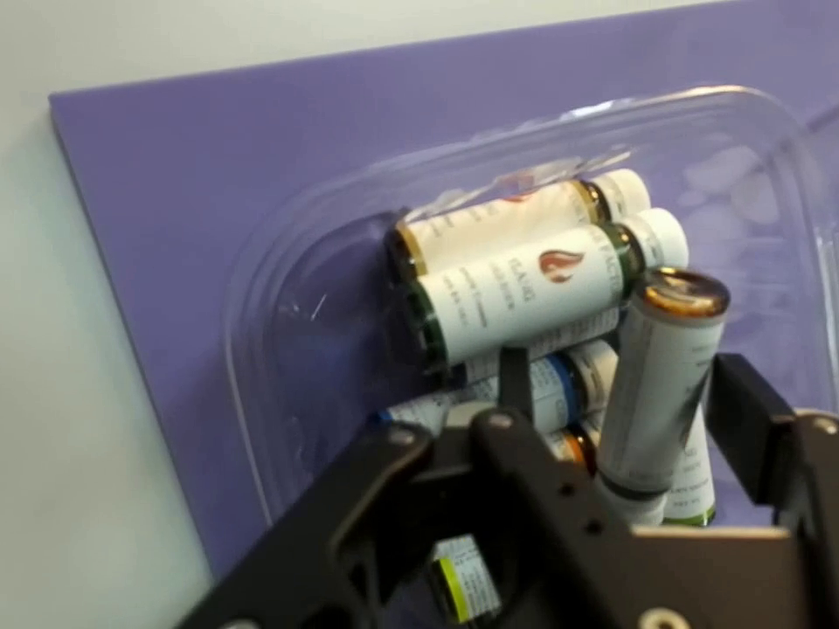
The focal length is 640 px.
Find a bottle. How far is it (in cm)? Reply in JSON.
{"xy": [443, 241], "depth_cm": 17.1}
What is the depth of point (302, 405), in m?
0.18
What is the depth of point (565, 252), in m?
0.17
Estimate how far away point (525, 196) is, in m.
0.18
